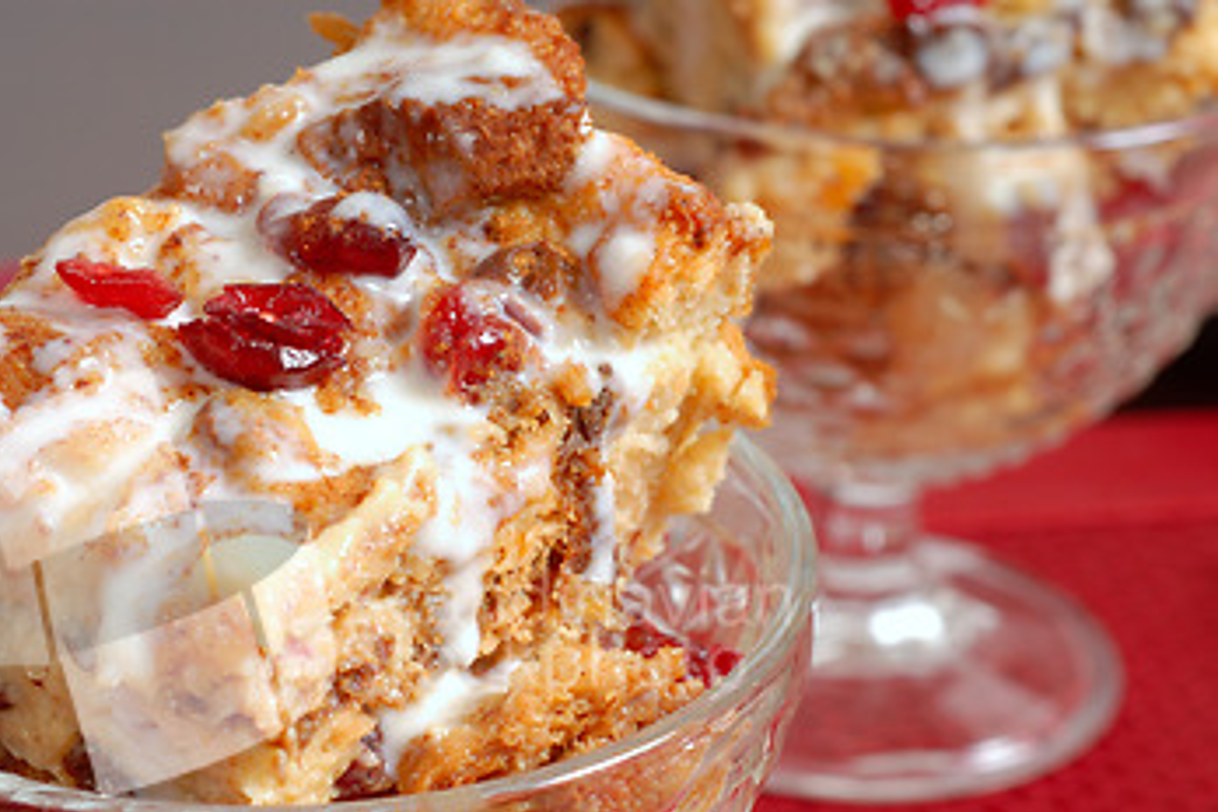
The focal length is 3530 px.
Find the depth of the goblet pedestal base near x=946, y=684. 57.6 centimeters or so.
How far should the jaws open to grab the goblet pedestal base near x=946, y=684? Just about 5.2 centimeters.
